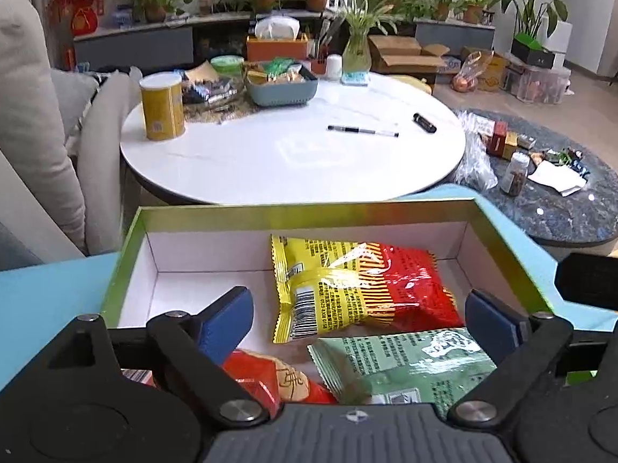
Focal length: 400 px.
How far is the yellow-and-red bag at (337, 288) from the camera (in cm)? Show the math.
Actual size ≈ 11.8 cm
Endpoints: (278, 289), (443, 287)
Size in the image = √((443 − 278)² + (289 − 287)²) = 165 px
Depth = focal length × actual size / size in the image = 400 × 11.8 / 165 = 28.6 cm
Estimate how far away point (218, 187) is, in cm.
59.6
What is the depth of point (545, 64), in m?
2.363
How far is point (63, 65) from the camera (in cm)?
167.3
